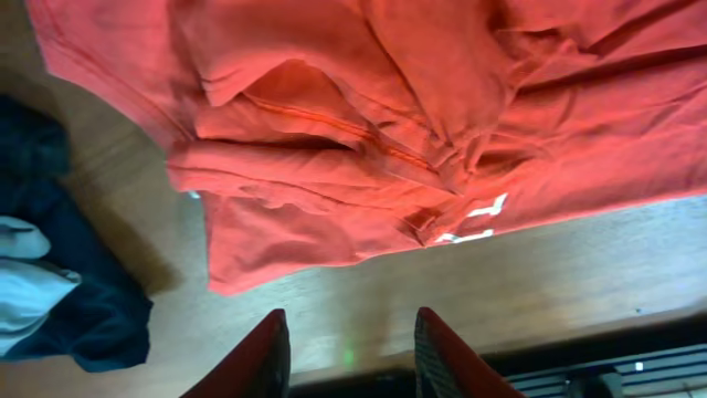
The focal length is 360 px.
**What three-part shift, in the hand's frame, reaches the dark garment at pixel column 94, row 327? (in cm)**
left: 20.7 cm, down: 14.4 cm, forward: 13.7 cm

